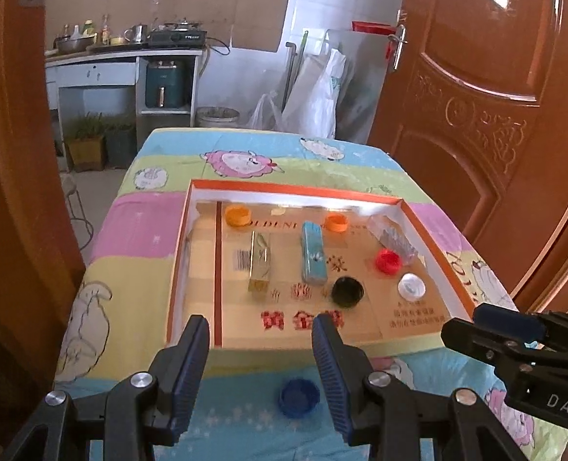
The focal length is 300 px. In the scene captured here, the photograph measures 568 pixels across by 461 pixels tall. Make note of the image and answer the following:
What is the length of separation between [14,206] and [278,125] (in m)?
1.362

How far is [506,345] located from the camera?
0.376 ft

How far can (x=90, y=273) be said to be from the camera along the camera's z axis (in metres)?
0.242

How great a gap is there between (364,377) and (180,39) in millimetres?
1651

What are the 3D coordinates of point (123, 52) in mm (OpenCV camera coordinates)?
(-802, -937, 1184)

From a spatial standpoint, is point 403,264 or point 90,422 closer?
point 90,422

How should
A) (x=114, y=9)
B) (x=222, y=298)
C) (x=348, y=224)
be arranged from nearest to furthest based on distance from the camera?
(x=222, y=298) < (x=348, y=224) < (x=114, y=9)

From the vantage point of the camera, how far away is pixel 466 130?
2.238 feet

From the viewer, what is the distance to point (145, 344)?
0.203 metres

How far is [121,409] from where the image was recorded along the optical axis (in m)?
0.057

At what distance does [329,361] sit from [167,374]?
0.167 feet

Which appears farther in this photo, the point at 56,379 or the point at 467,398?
the point at 56,379

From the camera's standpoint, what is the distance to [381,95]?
1.059m

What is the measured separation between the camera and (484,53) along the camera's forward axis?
558 millimetres

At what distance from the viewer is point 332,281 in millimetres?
296

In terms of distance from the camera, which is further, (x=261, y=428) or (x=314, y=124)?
(x=314, y=124)

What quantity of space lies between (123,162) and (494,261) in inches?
74.03

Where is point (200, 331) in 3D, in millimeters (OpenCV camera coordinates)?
(-30, 37, 103)

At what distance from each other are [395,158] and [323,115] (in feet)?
1.834

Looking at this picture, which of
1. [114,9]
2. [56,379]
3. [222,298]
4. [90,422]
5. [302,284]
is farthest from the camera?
[114,9]

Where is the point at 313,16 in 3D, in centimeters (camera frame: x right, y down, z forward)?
(23.9, -151.7, 171.5)

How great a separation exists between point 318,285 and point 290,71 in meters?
1.976

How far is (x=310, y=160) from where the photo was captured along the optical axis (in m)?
0.540
